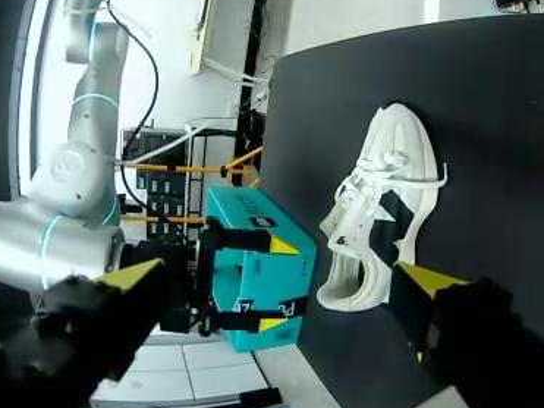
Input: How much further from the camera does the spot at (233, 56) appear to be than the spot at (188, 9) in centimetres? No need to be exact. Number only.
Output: 43
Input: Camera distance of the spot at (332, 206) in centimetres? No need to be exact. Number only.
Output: 59
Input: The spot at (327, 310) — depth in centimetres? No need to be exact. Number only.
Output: 60
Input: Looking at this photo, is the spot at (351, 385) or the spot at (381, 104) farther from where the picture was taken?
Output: spot at (351, 385)
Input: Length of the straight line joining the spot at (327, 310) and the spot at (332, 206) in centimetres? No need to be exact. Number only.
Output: 21
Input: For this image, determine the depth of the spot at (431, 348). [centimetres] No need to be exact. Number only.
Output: 7
